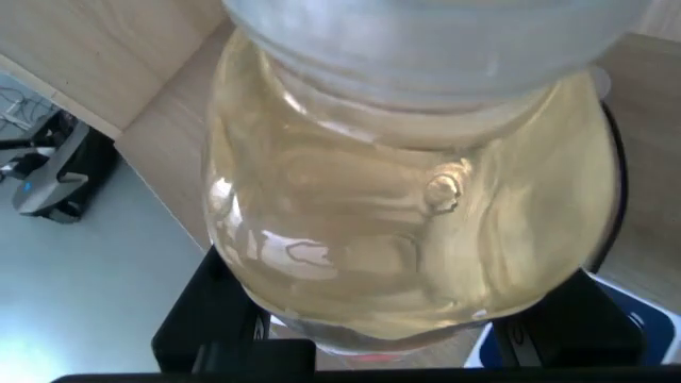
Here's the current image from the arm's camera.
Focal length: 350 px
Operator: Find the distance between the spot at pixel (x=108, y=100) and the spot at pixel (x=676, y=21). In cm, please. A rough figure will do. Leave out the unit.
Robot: 76
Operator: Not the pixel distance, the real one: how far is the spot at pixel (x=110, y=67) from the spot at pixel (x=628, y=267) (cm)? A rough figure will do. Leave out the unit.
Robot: 72
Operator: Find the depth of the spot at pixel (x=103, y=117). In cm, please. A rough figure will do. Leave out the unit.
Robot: 59
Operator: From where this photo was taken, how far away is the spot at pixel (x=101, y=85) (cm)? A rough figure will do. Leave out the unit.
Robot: 57
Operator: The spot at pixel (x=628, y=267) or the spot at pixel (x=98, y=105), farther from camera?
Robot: spot at pixel (x=98, y=105)
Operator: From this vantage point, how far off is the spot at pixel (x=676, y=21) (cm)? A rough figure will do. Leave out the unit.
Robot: 33
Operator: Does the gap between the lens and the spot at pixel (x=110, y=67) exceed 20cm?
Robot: Yep.
